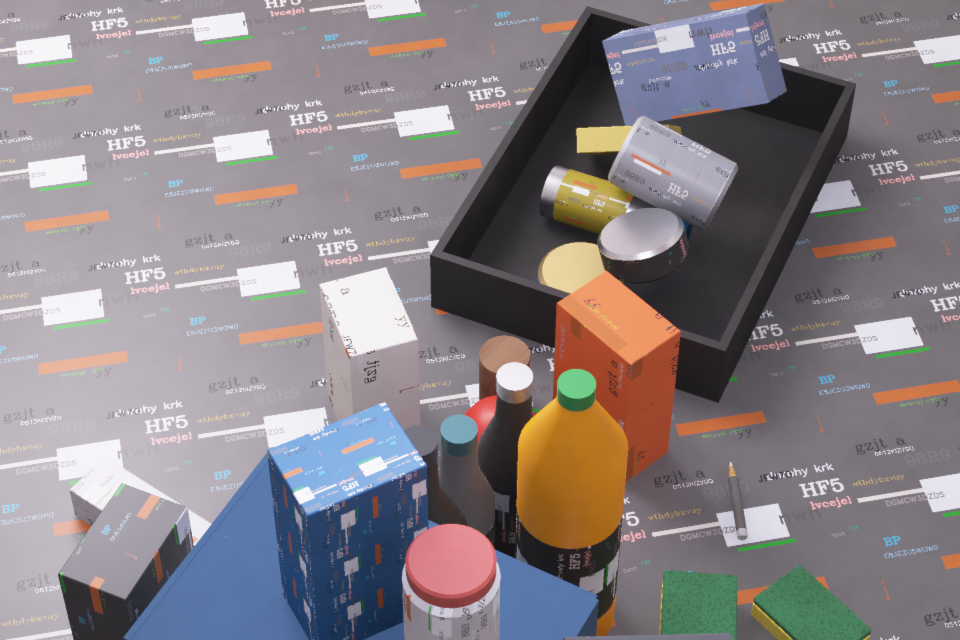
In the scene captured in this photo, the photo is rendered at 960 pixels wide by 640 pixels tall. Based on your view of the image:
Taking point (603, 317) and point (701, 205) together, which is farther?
point (701, 205)

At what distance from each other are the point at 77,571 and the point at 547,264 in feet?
2.027

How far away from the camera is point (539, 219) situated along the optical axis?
226.4cm

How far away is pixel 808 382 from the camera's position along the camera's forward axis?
83.68 inches

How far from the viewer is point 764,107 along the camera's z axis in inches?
92.89

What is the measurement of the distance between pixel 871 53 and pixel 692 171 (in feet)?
1.290

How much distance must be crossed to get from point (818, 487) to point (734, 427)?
0.330ft

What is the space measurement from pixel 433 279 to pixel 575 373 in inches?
17.93

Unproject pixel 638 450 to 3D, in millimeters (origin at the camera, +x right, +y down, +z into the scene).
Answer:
(144, 119, 2023)

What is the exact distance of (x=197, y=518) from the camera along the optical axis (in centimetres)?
196.8

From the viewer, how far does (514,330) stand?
2159 mm

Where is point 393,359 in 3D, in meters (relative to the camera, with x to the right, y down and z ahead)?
(-0.076, 0.035, 1.961)

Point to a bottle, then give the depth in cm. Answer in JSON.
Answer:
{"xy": [573, 492], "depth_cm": 174.8}

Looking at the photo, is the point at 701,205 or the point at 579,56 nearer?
the point at 701,205

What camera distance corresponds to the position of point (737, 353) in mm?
2122

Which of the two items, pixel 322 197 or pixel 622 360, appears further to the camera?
pixel 322 197

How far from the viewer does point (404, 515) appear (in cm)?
150.1

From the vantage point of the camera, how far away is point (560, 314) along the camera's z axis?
6.454 feet

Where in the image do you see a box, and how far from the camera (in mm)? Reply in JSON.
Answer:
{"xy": [622, 361], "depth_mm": 1923}
